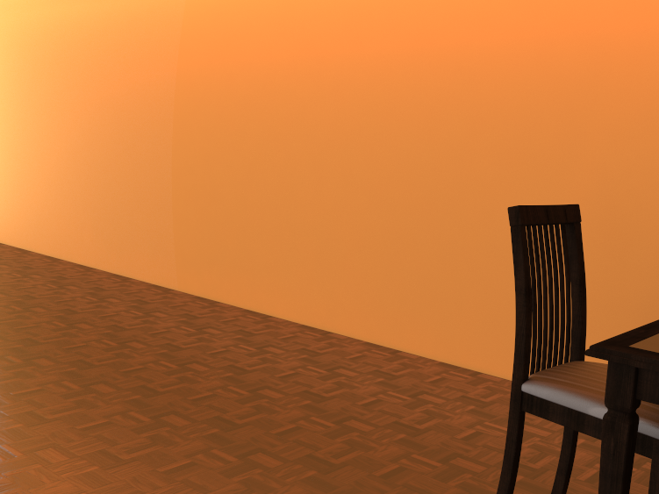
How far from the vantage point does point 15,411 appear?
256 centimetres

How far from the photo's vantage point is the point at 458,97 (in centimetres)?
325

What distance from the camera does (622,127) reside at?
9.17 feet

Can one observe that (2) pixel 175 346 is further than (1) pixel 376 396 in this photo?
Yes

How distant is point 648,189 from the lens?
2747mm

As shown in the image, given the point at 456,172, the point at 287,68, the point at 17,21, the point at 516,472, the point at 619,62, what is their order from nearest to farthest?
the point at 516,472 → the point at 619,62 → the point at 456,172 → the point at 287,68 → the point at 17,21

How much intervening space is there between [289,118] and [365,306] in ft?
3.41

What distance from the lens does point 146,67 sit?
471 centimetres

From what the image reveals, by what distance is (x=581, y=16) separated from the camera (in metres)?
2.87

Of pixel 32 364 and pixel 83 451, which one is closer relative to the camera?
pixel 83 451

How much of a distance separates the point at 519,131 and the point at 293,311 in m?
1.53

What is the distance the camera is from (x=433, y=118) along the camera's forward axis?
334 centimetres

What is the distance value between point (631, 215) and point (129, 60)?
327 cm

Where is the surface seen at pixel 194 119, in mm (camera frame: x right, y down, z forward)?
(-768, -724, 4435)

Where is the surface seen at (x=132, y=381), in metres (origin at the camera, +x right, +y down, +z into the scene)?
(-0.72, 0.49, 2.92)

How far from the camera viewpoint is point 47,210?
559 cm

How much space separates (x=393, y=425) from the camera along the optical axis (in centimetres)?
260

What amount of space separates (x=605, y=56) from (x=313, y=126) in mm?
1488

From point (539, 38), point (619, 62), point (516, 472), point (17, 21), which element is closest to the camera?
point (516, 472)

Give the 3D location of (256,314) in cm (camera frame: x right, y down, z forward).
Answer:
(-38, 35, 412)

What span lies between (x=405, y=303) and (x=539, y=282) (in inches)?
65.9

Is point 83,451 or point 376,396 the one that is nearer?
point 83,451

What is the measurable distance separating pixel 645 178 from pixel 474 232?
75 cm
